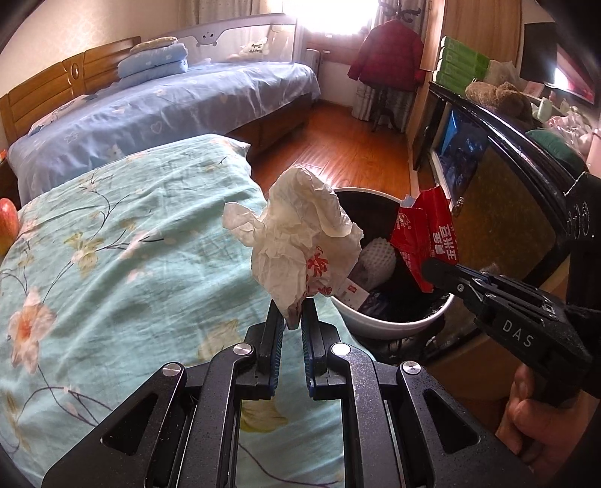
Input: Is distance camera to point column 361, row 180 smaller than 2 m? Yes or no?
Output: yes
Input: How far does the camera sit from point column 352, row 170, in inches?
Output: approx. 49.4 in
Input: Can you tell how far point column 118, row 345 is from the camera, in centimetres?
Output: approx. 12.6 cm
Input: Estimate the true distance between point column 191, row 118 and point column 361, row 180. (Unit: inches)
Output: approx. 36.1 in
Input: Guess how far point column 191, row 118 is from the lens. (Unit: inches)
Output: approx. 23.2 in
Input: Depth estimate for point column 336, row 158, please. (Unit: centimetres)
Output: approx. 133.2 cm
